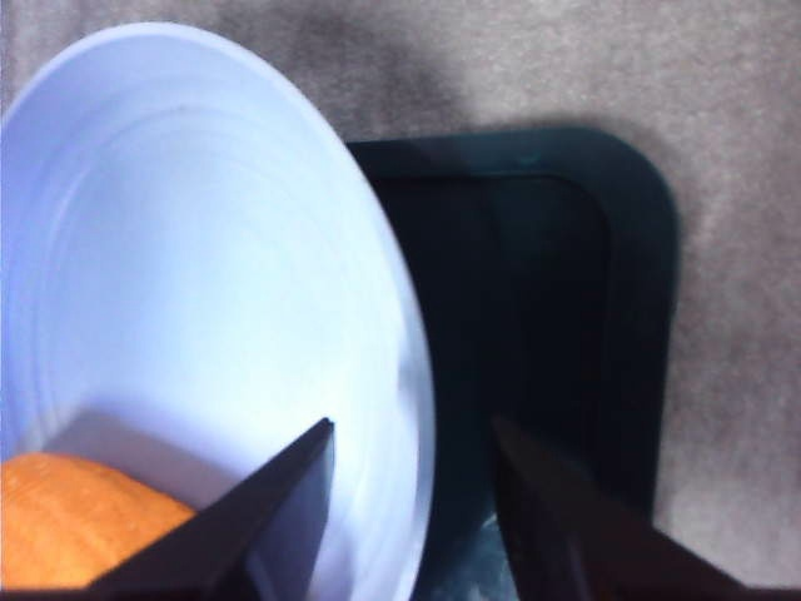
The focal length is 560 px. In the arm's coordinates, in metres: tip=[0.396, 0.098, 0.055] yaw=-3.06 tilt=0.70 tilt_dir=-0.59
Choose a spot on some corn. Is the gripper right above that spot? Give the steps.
Corn: pixel (75, 527)
Going straight down, the gripper lands at: (419, 433)
Offset right in the image: about -0.106 m
Offset up in the image: about -0.036 m
Image right, in the arm's axes = (cos(yaw), sin(yaw)) = (cos(-3.06), sin(-3.06)) = (-0.997, -0.082)
Image up, in the arm's axes = (-sin(yaw), cos(yaw)) = (0.082, -0.997)
Move = offset right * image right + offset up * image up = -0.106 * (-0.997, -0.082) + (-0.036) * (0.082, -0.997) = (0.103, 0.045) m
Goal = tip + move = (0.396, 0.098) + (0.103, 0.045) = (0.499, 0.143) m
Distance to move = sqrt(0.103^2 + 0.045^2) = 0.112 m
Lined up (within 0.02 m)? 0.112 >= 0.02, so no
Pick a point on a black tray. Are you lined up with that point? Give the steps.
Black tray: pixel (551, 314)
Going straight down, the gripper lands at: (419, 433)
Offset right in the image: about 0.024 m
Offset up in the image: about 0.027 m
Image right, in the arm's axes = (cos(yaw), sin(yaw)) = (cos(-3.06), sin(-3.06)) = (-0.997, -0.082)
Image up, in the arm's axes = (-sin(yaw), cos(yaw)) = (0.082, -0.997)
Move = offset right * image right + offset up * image up = 0.024 * (-0.997, -0.082) + 0.027 * (0.082, -0.997) = (-0.022, -0.029) m
Goal = tip + move = (0.396, 0.098) + (-0.022, -0.029) = (0.374, 0.069) m
Distance to move = sqrt((-0.022)^2 + (-0.029)^2) = 0.036 m
Lined up (within 0.02 m)? 0.036 >= 0.02, so no
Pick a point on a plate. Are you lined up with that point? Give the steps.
Plate: pixel (189, 251)
Going straight down, the gripper lands at: (419, 433)
Offset right in the image: about -0.093 m
Offset up in the image: about 0.047 m
Image right, in the arm's axes = (cos(yaw), sin(yaw)) = (cos(-3.06), sin(-3.06)) = (-0.997, -0.082)
Image up, in the arm's axes = (-sin(yaw), cos(yaw)) = (0.082, -0.997)
Move = offset right * image right + offset up * image up = -0.093 * (-0.997, -0.082) + 0.047 * (0.082, -0.997) = (0.097, -0.039) m
Goal = tip + move = (0.396, 0.098) + (0.097, -0.039) = (0.493, 0.059) m
Distance to move = sqrt(0.097^2 + (-0.039)^2) = 0.105 m
Lined up (within 0.02 m)? 0.105 >= 0.02, so no
